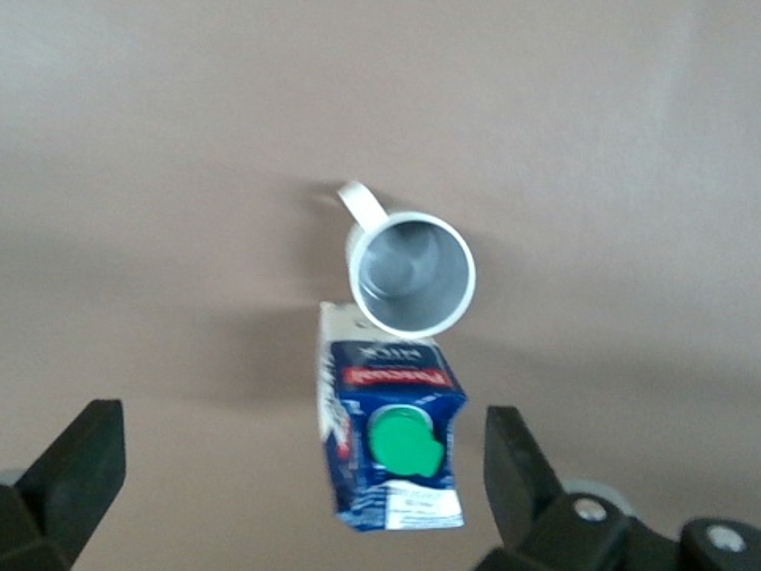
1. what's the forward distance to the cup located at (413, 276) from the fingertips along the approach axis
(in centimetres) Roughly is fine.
approx. 33 centimetres
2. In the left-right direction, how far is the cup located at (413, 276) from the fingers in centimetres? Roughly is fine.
right by 7 centimetres
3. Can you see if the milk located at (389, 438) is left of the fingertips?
nope
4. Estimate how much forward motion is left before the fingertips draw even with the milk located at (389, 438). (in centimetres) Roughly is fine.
approx. 14 centimetres
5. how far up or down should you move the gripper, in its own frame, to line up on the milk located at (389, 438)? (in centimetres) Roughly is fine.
down by 7 centimetres
